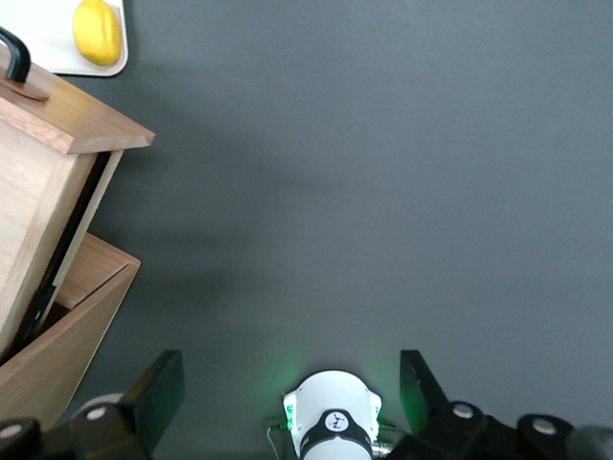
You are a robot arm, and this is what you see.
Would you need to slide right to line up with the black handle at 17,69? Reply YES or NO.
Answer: NO.
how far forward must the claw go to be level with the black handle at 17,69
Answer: ~15.2 cm.
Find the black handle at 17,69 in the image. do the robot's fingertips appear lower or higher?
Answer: Lower.
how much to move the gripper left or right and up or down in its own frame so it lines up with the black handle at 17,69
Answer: Left by 22.0 cm; up by 16.1 cm.
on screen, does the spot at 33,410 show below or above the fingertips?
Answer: Below.
